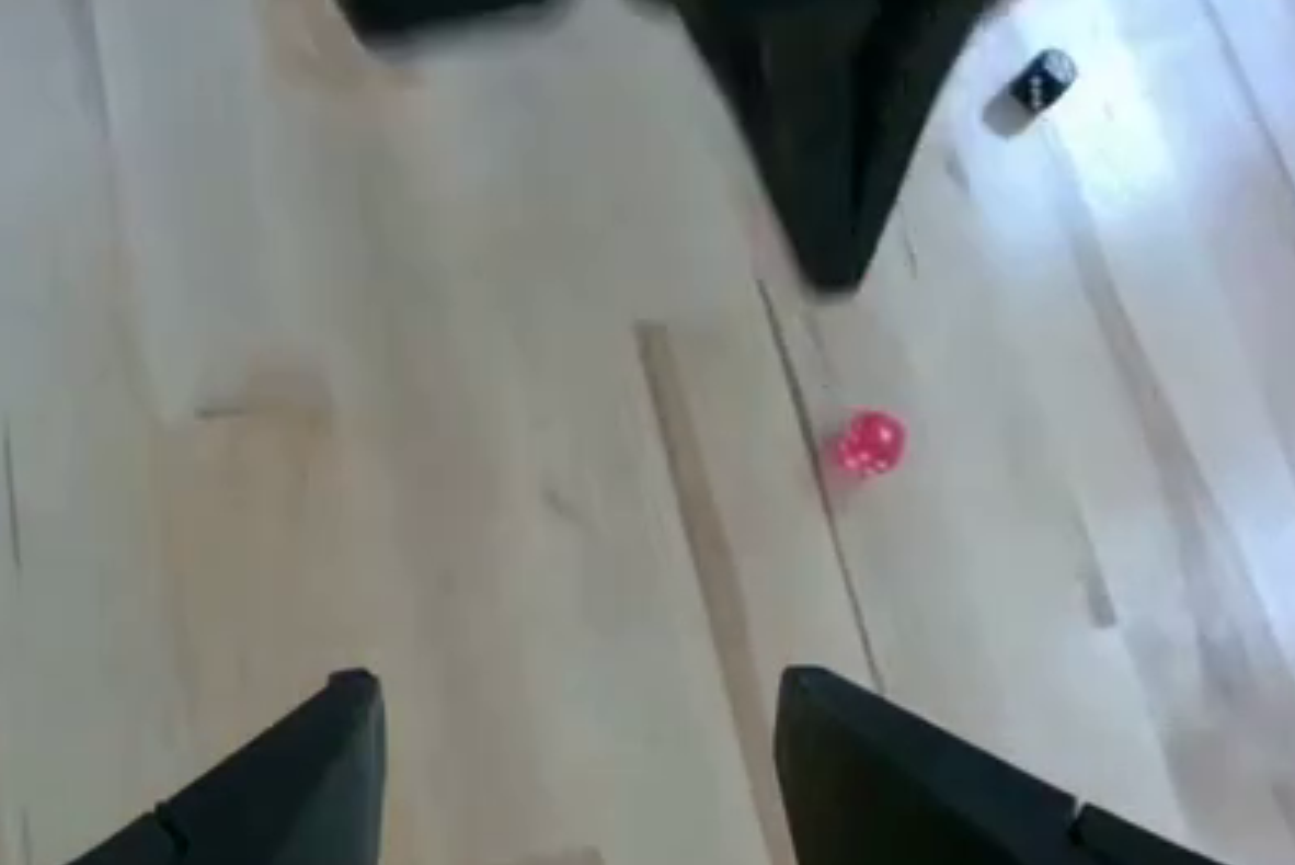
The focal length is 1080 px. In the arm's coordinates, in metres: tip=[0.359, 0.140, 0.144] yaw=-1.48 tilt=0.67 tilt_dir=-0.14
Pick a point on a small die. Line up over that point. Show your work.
Small die: pixel (1046, 80)
Going straight down, the gripper lands at: (432, 807)
Error right in the picture: about 0.199 m
Error up in the picture: about 0.237 m
Picture right, in the arm's axes = (cos(yaw), sin(yaw)) = (cos(-1.48), sin(-1.48)) = (0.091, -0.996)
Picture up, in the arm's axes = (-sin(yaw), cos(yaw)) = (0.996, 0.091)
Move = error right * picture right + error up * picture up = 0.199 * (0.091, -0.996) + 0.237 * (0.996, 0.091) = (0.254, -0.177) m
New position = tip + move = (0.359, 0.140) + (0.254, -0.177) = (0.613, -0.037) m
Length of the move = sqrt(0.254^2 + (-0.177)^2) = 0.310 m
Lined up already (within 0.02 m)? 0.310 >= 0.02, so no
